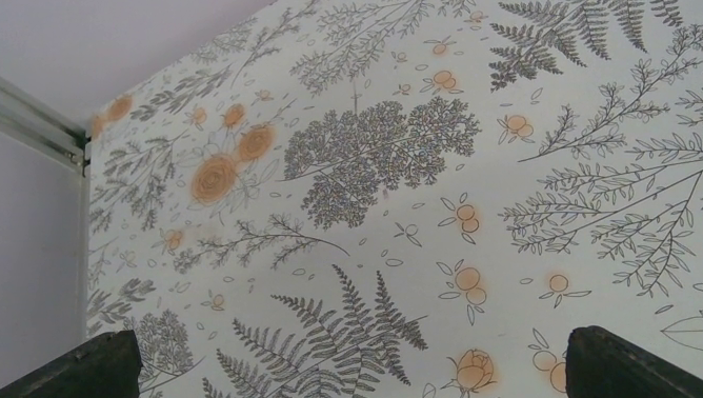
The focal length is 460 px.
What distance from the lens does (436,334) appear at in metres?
0.232

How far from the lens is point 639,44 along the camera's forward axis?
25.4 centimetres

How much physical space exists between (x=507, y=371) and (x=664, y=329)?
6.8 cm

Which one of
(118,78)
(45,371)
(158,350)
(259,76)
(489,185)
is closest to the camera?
(45,371)

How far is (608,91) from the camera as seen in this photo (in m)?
0.250

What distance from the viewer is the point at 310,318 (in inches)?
10.29

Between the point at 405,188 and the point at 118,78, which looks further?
the point at 118,78

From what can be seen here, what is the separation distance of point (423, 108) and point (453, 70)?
0.033 metres

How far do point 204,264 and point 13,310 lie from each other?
163mm

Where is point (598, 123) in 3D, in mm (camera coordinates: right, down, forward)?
(132, -40, 245)

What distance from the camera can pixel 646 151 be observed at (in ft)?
0.754

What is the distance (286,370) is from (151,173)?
0.205 m

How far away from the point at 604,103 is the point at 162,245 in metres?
0.299

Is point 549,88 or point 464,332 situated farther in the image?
point 549,88

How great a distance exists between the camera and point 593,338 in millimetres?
87

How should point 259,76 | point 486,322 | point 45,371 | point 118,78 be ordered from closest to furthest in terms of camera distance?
point 45,371, point 486,322, point 259,76, point 118,78

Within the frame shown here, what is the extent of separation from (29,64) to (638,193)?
476 millimetres

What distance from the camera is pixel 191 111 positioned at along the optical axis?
1.242 ft

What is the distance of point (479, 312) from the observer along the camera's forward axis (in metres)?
0.229

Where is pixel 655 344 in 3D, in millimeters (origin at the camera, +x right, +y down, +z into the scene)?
(130, 62, 197)

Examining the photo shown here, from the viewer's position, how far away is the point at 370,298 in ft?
0.829

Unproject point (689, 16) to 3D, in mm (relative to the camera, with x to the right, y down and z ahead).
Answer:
(186, -100, 250)

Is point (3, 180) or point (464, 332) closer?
point (464, 332)
